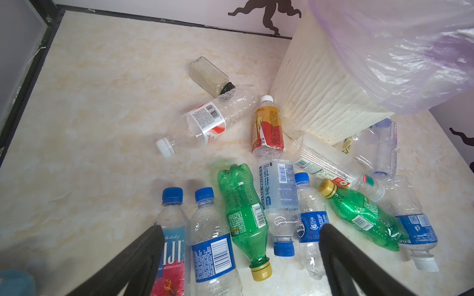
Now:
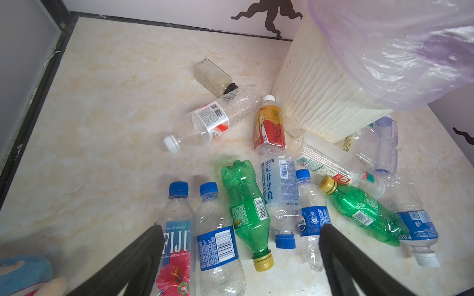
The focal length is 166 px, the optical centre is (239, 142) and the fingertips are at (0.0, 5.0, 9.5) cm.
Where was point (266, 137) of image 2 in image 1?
[264, 139]
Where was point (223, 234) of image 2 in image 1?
[219, 243]
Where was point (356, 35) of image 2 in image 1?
[361, 34]
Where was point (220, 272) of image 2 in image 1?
[216, 282]
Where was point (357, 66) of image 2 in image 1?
[361, 68]
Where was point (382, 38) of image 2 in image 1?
[389, 38]
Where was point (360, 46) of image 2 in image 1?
[365, 47]
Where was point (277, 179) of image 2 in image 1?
[276, 183]
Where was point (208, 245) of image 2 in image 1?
[204, 255]
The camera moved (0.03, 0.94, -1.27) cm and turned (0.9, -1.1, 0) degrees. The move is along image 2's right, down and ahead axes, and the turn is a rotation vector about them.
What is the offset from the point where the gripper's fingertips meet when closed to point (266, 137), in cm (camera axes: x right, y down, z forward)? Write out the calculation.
In image 1: (264, 139)
Lens distortion: small
Without the rotation = (264, 139) rotated by (-0.9, 1.1, 0) degrees = (267, 142)
Shift in y = 142 − 137 = 5 px, too small to triangulate
Depth ≈ 32.0 cm
Right of the camera = (x − centre x) × depth / focal length = (266 − 239) × 32.0 / 166 = 5.2 cm
Down from the camera = (y − centre y) × depth / focal length = (137 − 142) × 32.0 / 166 = -1.0 cm
From the fingertips = (right, down, depth) − fingertips = (5.2, -1.0, 32.0) − (0.0, 5.0, 9.5) = (5.2, -6.0, 22.5) cm
Between the fingers? no
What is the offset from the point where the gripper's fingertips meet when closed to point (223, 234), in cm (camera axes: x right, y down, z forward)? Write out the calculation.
In image 1: (219, 243)
Lens distortion: small
Without the rotation = (219, 243) rotated by (-0.9, 1.1, 0) degrees = (222, 246)
Shift in y = 246 − 234 = 12 px
Pixels from centre = 246 − 142 = 104 px
Depth = (focal length × move down − pixels from centre × move ahead) / shift = (166 × 0.94 − 104 × (-1.27)) / 12 = (156.04 − (-132.08)) / 12 = 288.12 / 12 = 24.0 cm
Right of the camera ≈ -2.3 cm
Down from the camera ≈ 12.5 cm
From the fingertips = (right, down, depth) − fingertips = (-2.3, 12.5, 24.0) − (0.0, 5.0, 9.5) = (-2.3, 7.5, 14.5) cm
Between the fingers? no
